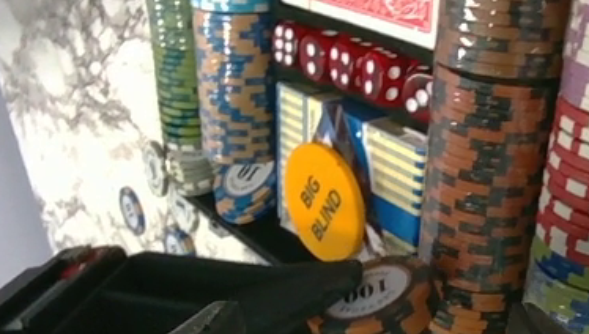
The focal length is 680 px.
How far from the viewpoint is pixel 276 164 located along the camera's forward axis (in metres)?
0.328

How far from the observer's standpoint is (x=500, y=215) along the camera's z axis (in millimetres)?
194

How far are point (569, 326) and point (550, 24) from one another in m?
0.080

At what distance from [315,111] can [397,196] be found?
5.4 cm

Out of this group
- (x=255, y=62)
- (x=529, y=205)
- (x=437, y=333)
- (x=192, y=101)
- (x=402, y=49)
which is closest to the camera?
(x=529, y=205)

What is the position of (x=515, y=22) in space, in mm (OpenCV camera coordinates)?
(57, -37, 172)

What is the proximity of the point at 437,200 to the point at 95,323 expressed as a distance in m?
0.108

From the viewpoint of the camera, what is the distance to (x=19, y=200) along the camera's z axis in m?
0.864

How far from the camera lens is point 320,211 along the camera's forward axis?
0.893 ft

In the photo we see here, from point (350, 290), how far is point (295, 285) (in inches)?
0.68

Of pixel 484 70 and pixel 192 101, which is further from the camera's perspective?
pixel 192 101

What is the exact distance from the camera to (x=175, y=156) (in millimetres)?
364

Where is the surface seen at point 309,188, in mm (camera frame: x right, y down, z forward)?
(7, 9, 276)

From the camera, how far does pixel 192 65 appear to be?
1.101 ft

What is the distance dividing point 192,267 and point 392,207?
7.5 cm

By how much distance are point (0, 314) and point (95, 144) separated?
0.419 meters

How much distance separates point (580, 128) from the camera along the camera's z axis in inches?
6.16

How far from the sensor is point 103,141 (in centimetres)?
58.8

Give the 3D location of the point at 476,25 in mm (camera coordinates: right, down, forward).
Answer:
(48, -37, 177)

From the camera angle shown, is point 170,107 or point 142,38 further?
point 142,38

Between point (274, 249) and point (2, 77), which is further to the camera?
point (2, 77)

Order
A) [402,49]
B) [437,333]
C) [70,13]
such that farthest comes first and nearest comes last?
[70,13]
[402,49]
[437,333]

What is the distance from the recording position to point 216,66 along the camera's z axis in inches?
11.89
